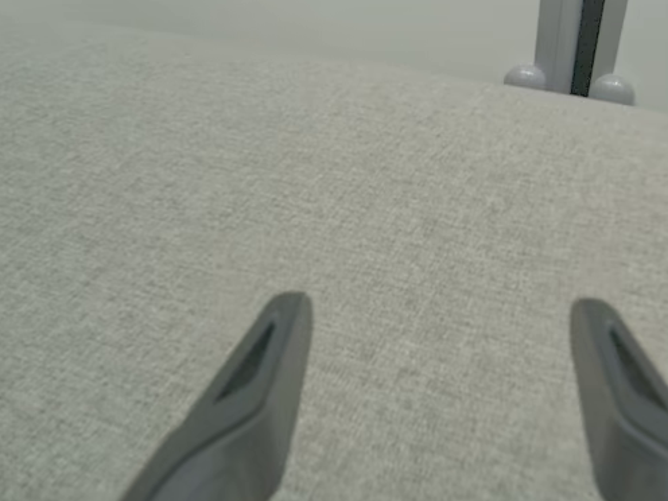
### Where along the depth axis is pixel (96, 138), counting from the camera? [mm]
271

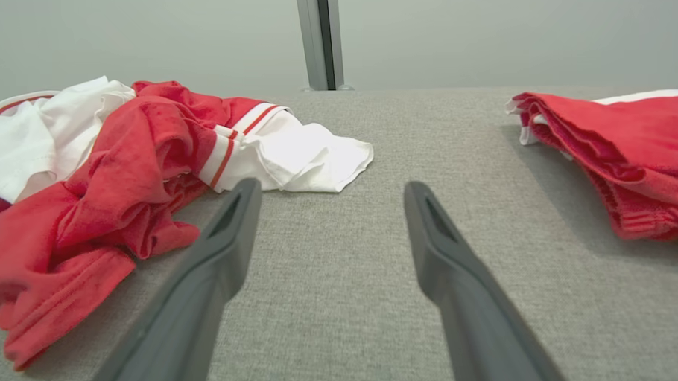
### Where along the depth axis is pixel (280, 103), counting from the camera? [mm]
394

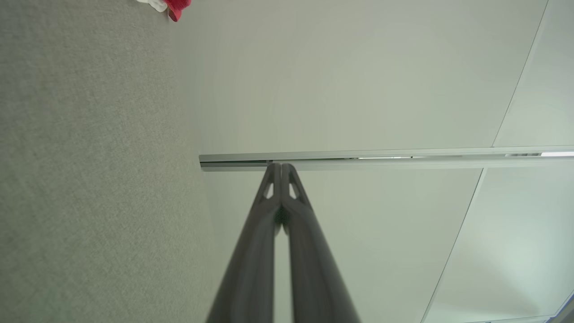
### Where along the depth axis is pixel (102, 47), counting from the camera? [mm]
186

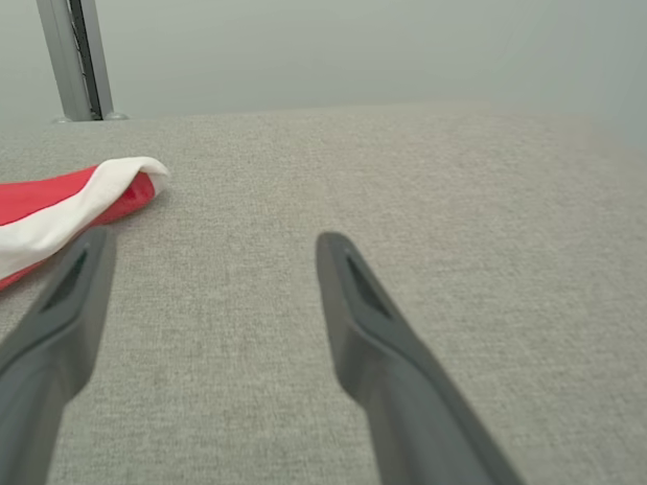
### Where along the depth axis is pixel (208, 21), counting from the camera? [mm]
634

